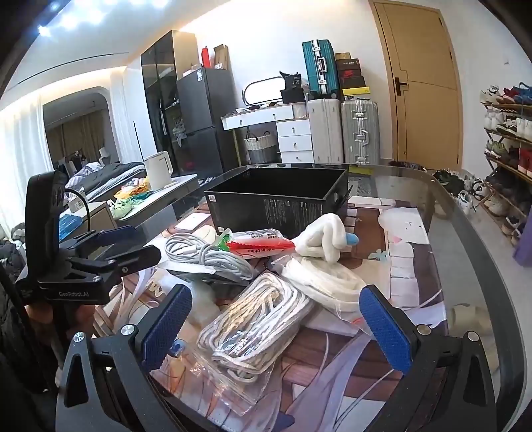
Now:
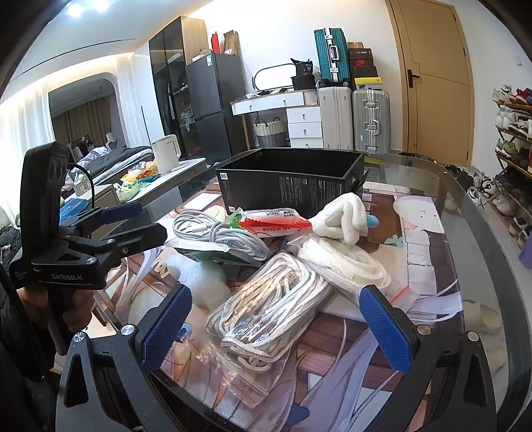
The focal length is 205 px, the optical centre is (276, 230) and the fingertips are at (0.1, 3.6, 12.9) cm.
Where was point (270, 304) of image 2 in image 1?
[256, 321]
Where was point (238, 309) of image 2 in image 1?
[227, 327]
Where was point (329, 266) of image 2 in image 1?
[310, 284]
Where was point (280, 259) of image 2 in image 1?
[264, 279]
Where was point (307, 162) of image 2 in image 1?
[290, 182]
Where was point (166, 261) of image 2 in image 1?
[160, 281]
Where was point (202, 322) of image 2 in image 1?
[194, 339]
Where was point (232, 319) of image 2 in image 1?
[221, 335]
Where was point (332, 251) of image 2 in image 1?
[314, 269]
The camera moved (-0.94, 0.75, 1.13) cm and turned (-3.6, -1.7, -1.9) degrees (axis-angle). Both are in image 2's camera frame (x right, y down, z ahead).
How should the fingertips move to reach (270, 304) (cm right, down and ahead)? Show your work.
In image 1: (256, 321)
Lens distortion: too large to triangulate
Depth ≈ 13.9 cm
Right of the camera ≈ -0.4 cm
Down from the camera ≈ 5.3 cm
From the fingertips = (right, down, depth) - fingertips = (-0.4, 5.3, 13.9) - (0.1, 3.6, 12.9) = (-0.5, 1.7, 1.0) cm
Is that point where the fingertips would close? no
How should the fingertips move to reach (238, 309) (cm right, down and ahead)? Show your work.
In image 1: (227, 327)
Lens distortion: too large to triangulate
Depth ≈ 13.7 cm
Right of the camera ≈ -2.7 cm
Down from the camera ≈ 5.7 cm
From the fingertips = (right, down, depth) - fingertips = (-2.7, 5.7, 13.7) - (0.1, 3.6, 12.9) = (-2.8, 2.1, 0.8) cm
Is that point where the fingertips would close? no
